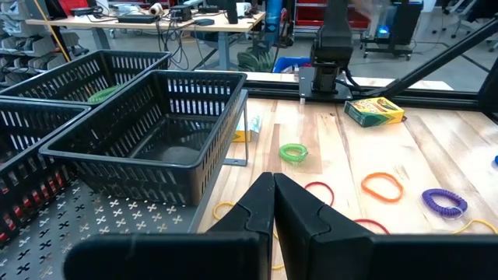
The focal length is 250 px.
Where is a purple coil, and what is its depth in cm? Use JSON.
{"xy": [447, 211], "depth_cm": 34.4}
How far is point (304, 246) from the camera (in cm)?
6.4
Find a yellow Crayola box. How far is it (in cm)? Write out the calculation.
Pixel: (374, 112)
Edge pixels: (349, 115), (400, 108)
Apparent size = √((400 − 349)² + (115 − 108)²) = 51 px
True size ≈ 10.6 cm
Distance = focal length × true size / apparent size = 250 × 10.6 / 51 = 52.0 cm
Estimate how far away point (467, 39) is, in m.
0.51
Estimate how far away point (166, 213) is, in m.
0.19
